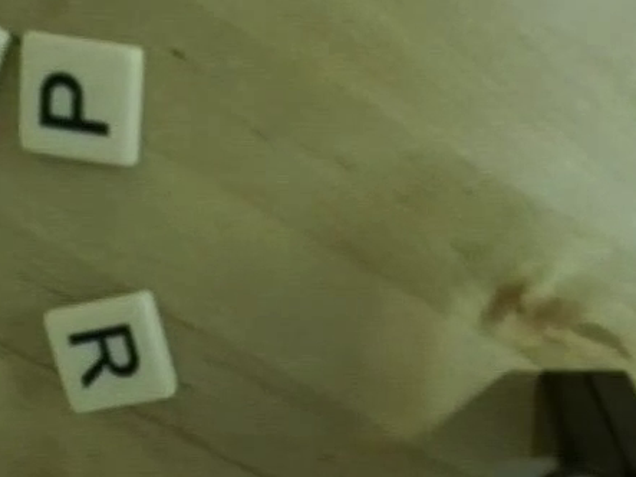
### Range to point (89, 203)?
17.9 centimetres

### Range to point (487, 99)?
16.5 centimetres

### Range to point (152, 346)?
18.0 centimetres

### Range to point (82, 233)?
18.0 centimetres

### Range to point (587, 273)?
16.8 centimetres

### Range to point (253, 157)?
17.3 centimetres

